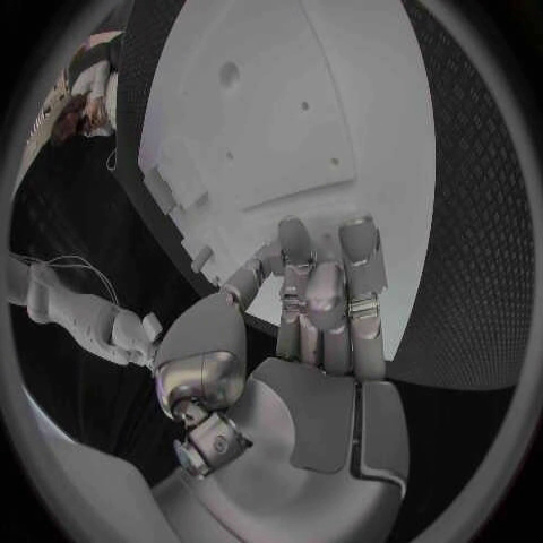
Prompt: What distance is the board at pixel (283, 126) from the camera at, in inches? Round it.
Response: ~3 inches

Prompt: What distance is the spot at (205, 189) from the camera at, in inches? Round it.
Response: ~6 inches

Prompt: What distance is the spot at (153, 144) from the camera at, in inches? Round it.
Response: ~5 inches

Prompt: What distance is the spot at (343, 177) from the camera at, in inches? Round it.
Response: ~3 inches

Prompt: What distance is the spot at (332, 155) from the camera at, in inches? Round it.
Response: ~3 inches

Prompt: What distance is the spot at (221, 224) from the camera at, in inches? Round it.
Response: ~7 inches

